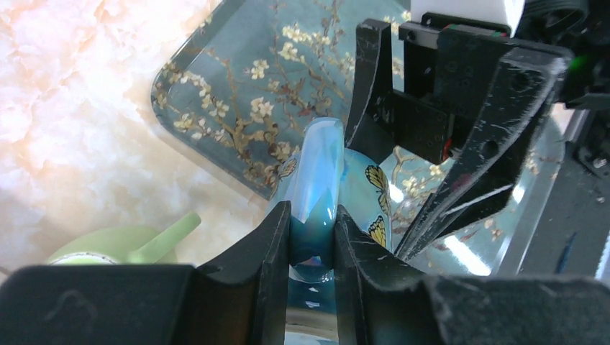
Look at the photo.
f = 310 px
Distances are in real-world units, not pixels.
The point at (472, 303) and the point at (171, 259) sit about 0.30 m from each other.
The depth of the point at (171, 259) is 0.29 m.
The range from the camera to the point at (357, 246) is 0.09 m.
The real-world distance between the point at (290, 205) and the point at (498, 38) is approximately 0.13 m.
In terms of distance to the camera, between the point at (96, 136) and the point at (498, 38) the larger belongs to the point at (96, 136).
